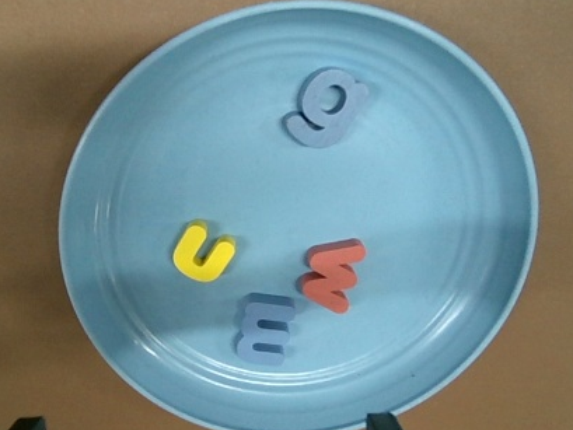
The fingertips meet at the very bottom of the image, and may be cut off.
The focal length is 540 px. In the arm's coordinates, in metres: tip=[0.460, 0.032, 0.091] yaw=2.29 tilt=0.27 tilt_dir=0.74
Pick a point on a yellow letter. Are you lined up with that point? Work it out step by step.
Yellow letter: at (191, 255)
Going straight down, the gripper lands at: (216, 277)
Offset right in the picture ≈ -0.011 m
Offset up in the picture ≈ 0.015 m
Picture right, in the arm's axes = (cos(yaw), sin(yaw)) = (cos(2.29), sin(2.29)) = (-0.659, 0.752)
Picture up, in the arm's axes = (-sin(yaw), cos(yaw)) = (-0.752, -0.659)
Move = offset right · picture right + offset up · picture up = -0.011 · (-0.659, 0.752) + 0.015 · (-0.752, -0.659) = (-0.004, -0.018) m
Target = tip + move = (0.460, 0.032) + (-0.004, -0.018) = (0.456, 0.014) m
Distance to move = √((-0.004)² + (-0.018)²) = 0.018 m
Lined up (within 0.02 m)? 0.018 < 0.02, so yes
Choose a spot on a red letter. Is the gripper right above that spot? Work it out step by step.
Red letter: at (332, 273)
Going straight down, the gripper lands at: (216, 277)
Offset right in the picture ≈ 0.051 m
Offset up in the picture ≈ 0.004 m
Picture right, in the arm's axes = (cos(yaw), sin(yaw)) = (cos(2.29), sin(2.29)) = (-0.659, 0.752)
Picture up, in the arm's axes = (-sin(yaw), cos(yaw)) = (-0.752, -0.659)
Move = offset right · picture right + offset up · picture up = 0.051 · (-0.659, 0.752) + 0.004 · (-0.752, -0.659) = (-0.037, 0.036) m
Target = tip + move = (0.460, 0.032) + (-0.037, 0.036) = (0.423, 0.068) m
Distance to move = √((-0.037)² + 0.036²) = 0.052 m
Lined up (within 0.02 m)? 0.052 ≥ 0.02, so no
